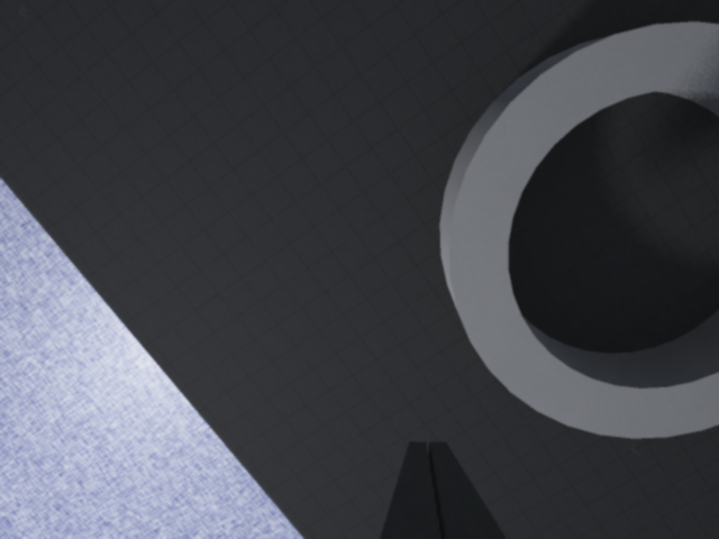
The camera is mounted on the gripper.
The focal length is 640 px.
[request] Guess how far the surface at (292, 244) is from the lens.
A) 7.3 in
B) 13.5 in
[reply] A
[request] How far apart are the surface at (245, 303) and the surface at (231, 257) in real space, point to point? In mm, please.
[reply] 14 mm
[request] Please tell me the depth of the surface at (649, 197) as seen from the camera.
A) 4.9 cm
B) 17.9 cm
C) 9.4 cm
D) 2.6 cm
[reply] B
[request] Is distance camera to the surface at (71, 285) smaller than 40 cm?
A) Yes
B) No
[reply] B
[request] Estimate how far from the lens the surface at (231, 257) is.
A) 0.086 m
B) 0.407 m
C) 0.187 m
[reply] C
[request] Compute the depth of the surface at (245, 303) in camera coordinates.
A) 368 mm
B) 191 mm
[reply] B
